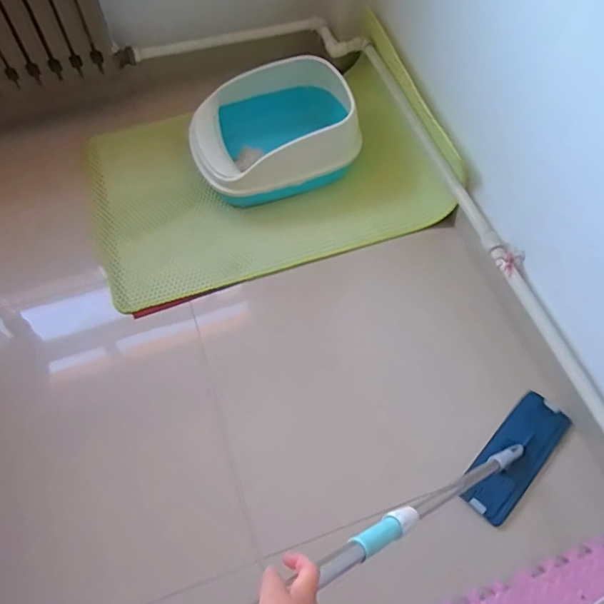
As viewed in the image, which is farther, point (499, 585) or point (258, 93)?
point (258, 93)

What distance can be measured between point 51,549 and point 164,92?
4.416 ft

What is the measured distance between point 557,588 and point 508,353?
0.570 m

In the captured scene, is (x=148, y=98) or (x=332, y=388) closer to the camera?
(x=332, y=388)

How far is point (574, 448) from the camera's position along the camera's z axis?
47.56 inches

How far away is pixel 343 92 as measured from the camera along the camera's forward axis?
1476 mm

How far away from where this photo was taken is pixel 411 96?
4.545 ft

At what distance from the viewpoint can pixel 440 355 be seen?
1422 millimetres

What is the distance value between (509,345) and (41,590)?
1258mm

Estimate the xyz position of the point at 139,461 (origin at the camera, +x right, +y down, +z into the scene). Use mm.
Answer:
(-368, 361, 1135)

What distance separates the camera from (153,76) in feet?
5.226

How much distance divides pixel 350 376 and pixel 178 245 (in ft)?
1.935

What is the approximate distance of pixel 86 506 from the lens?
3.575ft

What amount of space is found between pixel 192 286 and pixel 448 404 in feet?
2.502

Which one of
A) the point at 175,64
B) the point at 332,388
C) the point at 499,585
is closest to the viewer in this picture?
the point at 499,585

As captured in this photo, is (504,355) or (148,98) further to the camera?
(148,98)

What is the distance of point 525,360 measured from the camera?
1366 millimetres

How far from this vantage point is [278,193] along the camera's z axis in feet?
4.596

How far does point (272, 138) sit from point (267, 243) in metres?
0.392

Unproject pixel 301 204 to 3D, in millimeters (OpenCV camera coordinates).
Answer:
(-1, -278, 1430)

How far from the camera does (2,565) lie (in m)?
1.023

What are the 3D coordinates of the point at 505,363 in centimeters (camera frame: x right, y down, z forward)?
(56.2, 16.8, 138.3)

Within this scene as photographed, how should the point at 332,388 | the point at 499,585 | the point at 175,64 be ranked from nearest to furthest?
the point at 499,585 → the point at 332,388 → the point at 175,64
